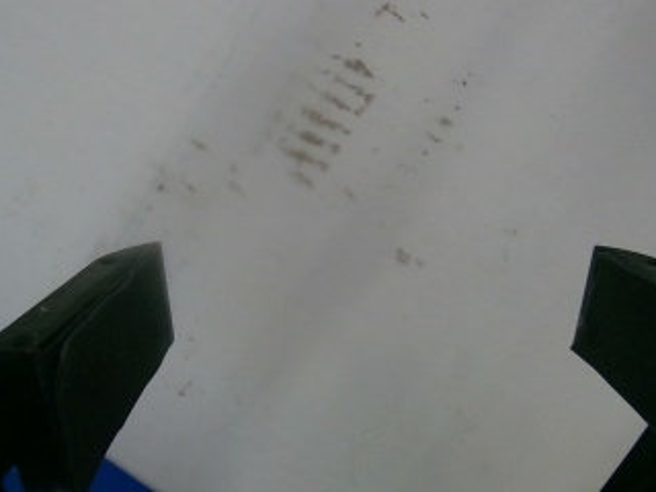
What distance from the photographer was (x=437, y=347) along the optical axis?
0.24 m

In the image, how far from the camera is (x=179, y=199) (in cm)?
24.5

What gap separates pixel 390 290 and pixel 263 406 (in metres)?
0.10

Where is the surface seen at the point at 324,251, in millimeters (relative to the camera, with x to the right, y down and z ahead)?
(-2, 3, 243)

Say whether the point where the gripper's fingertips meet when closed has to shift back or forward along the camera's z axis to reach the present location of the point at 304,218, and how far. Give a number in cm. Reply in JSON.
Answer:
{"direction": "forward", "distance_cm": 12.9}

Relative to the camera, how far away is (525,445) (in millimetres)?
244

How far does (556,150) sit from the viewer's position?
0.771 feet

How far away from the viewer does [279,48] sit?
0.24 meters

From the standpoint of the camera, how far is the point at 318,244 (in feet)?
0.80

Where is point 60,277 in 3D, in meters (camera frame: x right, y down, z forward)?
(-0.151, 0.018, 0.249)

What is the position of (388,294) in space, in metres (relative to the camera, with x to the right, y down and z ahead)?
(0.033, 0.026, 0.243)

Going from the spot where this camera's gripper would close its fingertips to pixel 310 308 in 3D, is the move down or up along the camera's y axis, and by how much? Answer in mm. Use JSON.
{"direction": "down", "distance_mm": 27}

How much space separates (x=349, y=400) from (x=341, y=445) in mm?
26

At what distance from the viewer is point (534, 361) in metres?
0.24

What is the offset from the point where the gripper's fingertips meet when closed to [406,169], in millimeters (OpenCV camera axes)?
(33, -49, 125)

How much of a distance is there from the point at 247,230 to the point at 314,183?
4.5 cm

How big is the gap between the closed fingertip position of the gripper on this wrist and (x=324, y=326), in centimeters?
13.7

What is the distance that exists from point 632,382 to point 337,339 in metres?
0.17

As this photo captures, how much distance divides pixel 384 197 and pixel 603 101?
12.6 cm

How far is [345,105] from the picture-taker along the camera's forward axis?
0.24m

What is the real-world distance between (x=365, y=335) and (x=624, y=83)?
19.1cm

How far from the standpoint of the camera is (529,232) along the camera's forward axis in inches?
9.36
